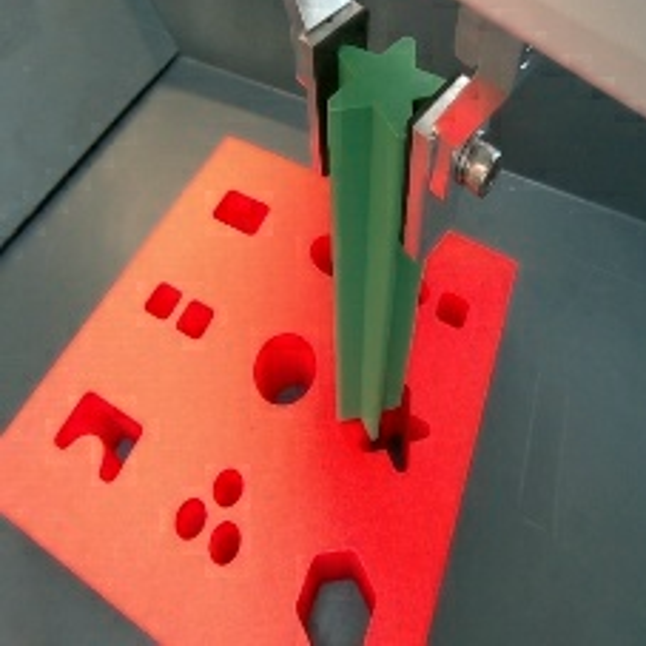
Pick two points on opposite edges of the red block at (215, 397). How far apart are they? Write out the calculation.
Physical span: about 22.8 cm
Endpoints: (77, 337), (458, 504)
Apparent span = sqrt((458 - 77)^2 + (504 - 337)^2) = 416 px
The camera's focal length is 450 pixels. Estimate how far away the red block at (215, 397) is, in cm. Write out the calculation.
Distance from the camera = focal length * physical span / apparent span = 450 * 22.8 / 416 = 24.7 cm
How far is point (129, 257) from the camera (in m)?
0.354
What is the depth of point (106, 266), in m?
0.349
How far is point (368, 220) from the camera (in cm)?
15.0
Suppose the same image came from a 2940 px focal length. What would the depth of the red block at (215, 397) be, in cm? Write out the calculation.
Distance from the camera = focal length * physical span / apparent span = 2940 * 22.8 / 416 = 161.1 cm
